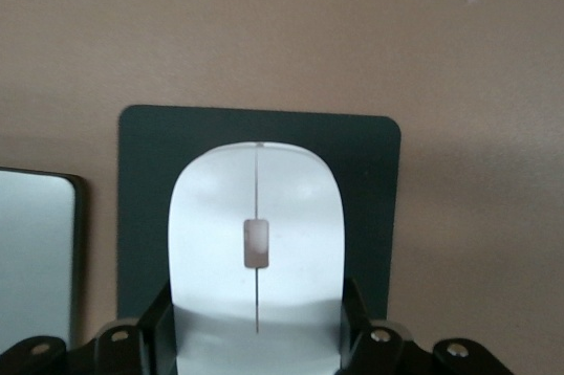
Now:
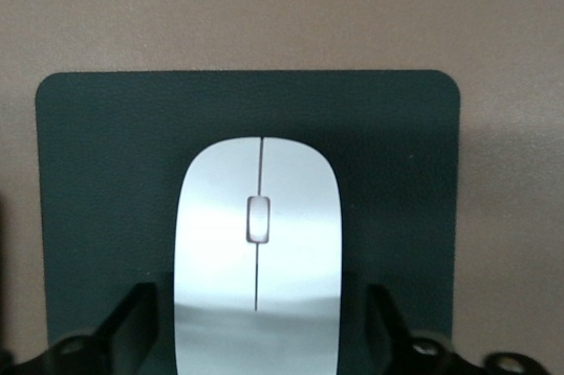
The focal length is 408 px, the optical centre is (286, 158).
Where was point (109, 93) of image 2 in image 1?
[167, 119]
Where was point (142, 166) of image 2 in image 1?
hidden
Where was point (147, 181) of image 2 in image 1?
hidden
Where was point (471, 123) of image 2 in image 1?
[409, 150]
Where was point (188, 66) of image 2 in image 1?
[220, 104]
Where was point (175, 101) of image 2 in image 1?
[211, 127]
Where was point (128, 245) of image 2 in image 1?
hidden
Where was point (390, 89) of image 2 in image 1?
[355, 127]
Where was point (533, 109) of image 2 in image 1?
[450, 145]
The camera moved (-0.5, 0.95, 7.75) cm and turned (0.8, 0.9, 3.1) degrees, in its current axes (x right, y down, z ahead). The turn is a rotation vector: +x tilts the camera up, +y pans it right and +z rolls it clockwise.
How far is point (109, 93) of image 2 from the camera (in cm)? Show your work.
Same point in image 1: (167, 119)
Lens distortion: small
Corrected for the turn = (167, 119) rotated by (-0.8, -0.9, -3.1) degrees = (158, 131)
Shift in x = 158 - 109 = 49 px
Pixels from centre = 158 - 286 = -128 px
Depth = (focal length * move right - pixels from centre * move ahead) / shift = (408 * (-0.5) - (-128) * 7.75) / 49 = (-204 - (-992)) / 49 = 788 / 49 = 16.1 cm
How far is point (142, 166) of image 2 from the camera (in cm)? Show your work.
Same point in image 1: hidden, so can't triangulate
Estimated depth ≈ 15.8 cm
